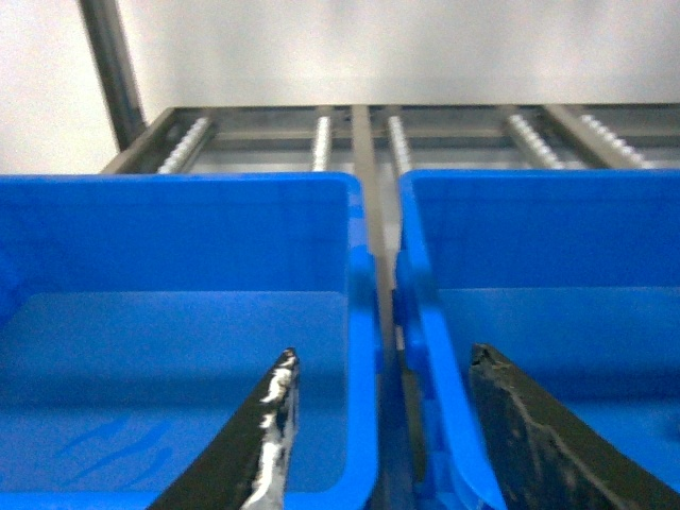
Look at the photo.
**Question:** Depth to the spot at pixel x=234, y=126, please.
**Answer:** Estimated at 1011 mm.

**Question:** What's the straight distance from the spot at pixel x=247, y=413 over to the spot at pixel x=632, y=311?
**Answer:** Estimated: 552 mm.

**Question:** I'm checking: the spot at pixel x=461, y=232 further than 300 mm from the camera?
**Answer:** Yep

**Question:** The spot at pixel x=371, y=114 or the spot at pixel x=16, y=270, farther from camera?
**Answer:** The spot at pixel x=371, y=114, by depth.

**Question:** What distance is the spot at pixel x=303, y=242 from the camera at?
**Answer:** 471 mm, roughly.

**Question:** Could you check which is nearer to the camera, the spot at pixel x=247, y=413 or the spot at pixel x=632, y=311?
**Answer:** The spot at pixel x=247, y=413 is nearer the lens.

